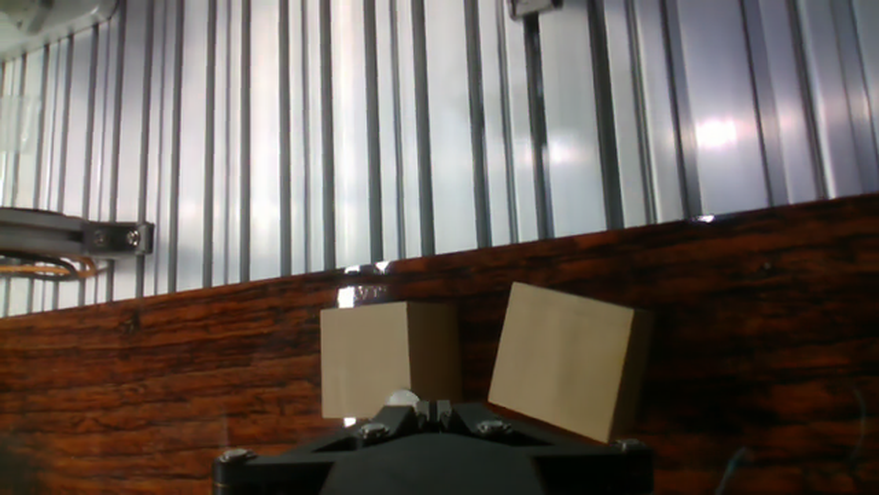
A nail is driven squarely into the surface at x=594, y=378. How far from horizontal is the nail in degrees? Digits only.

88

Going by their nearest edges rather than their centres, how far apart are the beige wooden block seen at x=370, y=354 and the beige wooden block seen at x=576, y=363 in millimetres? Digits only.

43

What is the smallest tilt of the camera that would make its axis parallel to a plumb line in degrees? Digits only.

29

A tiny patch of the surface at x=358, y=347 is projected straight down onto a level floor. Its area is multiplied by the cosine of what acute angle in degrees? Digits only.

1

